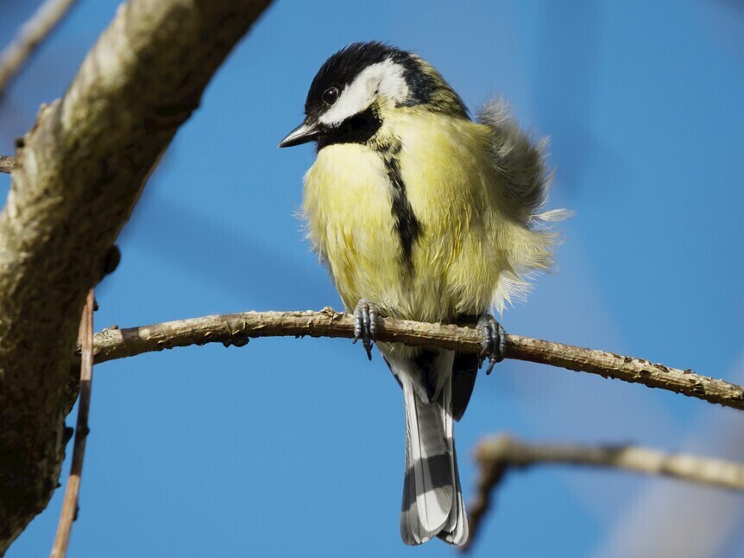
I'd like to know the distance between the bird at (x=425, y=238) and point (x=469, y=265). Report lengths in millimeters.
13 millimeters
Is point (x=185, y=25) at a shallower depth than point (x=469, y=265)?
A. Yes B. No
A
Give me the range from the camera to the bird.
A. 195 millimeters B. 105 millimeters C. 679 millimeters D. 364 millimeters
D
What's the depth to point (x=514, y=141)?
A. 652 millimeters B. 394 millimeters
B
Find the depth of point (x=429, y=249).
A. 365 millimeters B. 171 millimeters
A
